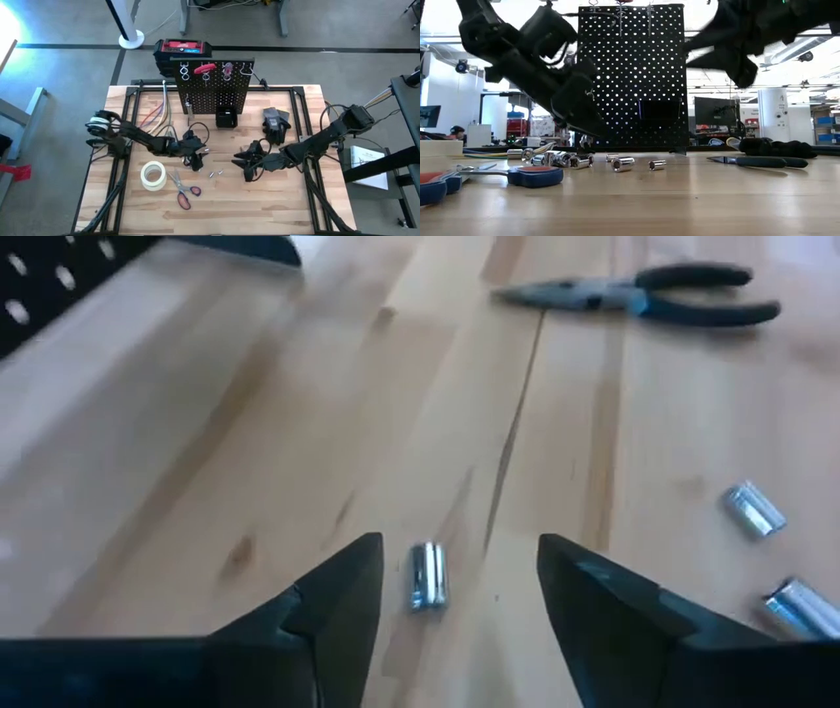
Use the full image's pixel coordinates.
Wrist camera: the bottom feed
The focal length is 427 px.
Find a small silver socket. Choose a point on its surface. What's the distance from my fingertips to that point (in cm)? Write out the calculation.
Where the fingertips would meet: pixel (463, 551), depth ≈ 11.0 cm
Small silver socket: pixel (426, 578), depth ≈ 14.5 cm
Ahead = object depth - fingertip depth = 14.5 - 11.0 = 3.5 cm
Right of the fingertips ≈ -0.9 cm
Down from the fingertips ≈ 1.6 cm
Distance = √(ahead² + right² + down²) = √(3.5² + (-0.9)² + 1.6²) = 4.0 cm
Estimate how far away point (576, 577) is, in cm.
8.4
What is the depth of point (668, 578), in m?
0.15
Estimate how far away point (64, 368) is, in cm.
19.8
